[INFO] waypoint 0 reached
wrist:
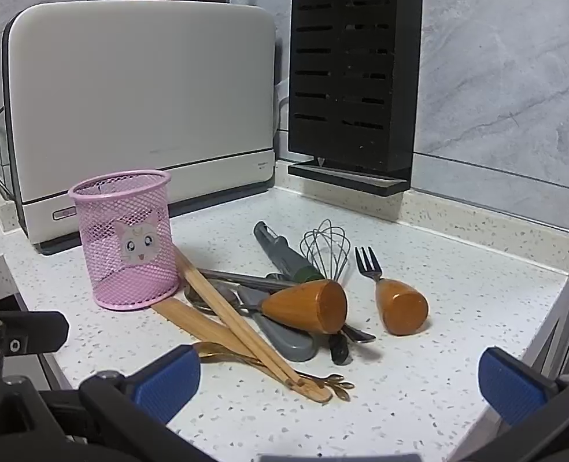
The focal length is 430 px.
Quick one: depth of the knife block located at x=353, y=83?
46.7 centimeters.
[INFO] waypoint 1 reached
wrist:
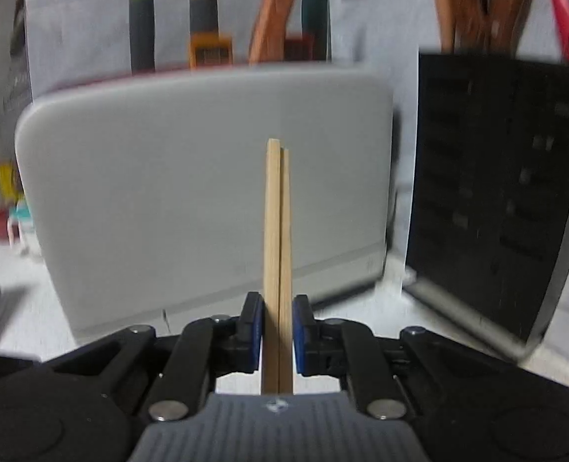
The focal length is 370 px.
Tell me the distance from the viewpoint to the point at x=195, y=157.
29.6 centimeters.
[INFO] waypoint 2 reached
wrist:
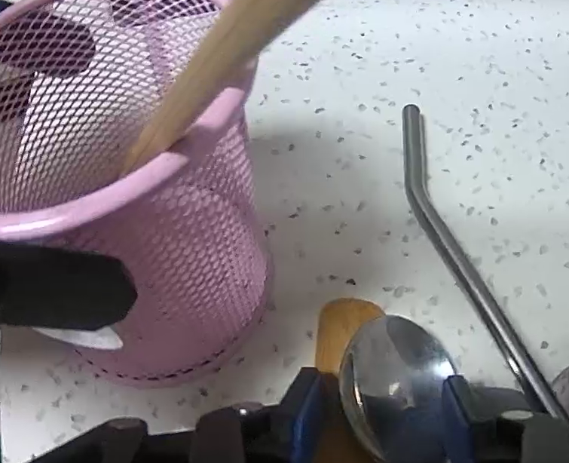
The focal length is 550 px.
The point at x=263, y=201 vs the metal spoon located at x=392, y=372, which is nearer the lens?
The metal spoon located at x=392, y=372.
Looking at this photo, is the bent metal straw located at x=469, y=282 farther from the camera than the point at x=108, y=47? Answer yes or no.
Yes.
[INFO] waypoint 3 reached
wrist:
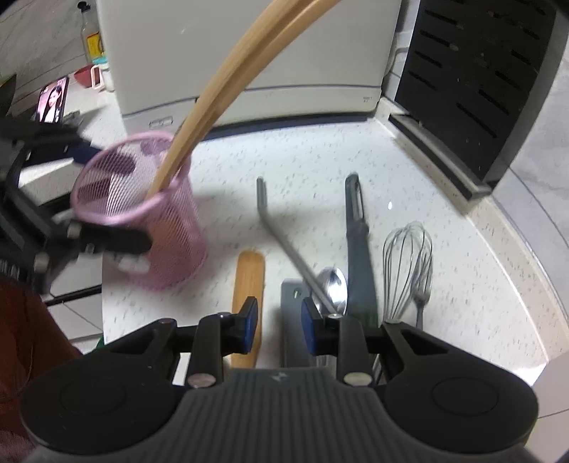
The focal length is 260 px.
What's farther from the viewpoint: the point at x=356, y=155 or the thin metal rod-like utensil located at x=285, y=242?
The point at x=356, y=155.
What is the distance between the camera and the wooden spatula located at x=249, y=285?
20.9 centimeters.
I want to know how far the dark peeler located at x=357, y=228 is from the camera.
23.3 centimeters.
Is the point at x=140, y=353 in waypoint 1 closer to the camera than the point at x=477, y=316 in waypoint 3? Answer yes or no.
Yes.
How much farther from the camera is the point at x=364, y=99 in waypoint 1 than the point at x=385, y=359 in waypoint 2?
21.6 centimeters.
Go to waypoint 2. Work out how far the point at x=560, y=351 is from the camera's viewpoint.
17.3 centimeters.
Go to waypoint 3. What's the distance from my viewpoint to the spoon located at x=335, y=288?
21.4 centimeters.
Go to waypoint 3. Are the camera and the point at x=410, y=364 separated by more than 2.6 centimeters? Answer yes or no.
Yes.
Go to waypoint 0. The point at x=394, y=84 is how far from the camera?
43.4 centimeters.
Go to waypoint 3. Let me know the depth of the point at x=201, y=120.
11.5 centimeters.
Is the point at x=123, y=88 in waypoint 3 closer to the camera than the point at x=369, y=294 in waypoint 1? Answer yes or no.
Yes.
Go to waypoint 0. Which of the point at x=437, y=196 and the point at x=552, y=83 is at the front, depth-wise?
The point at x=552, y=83.
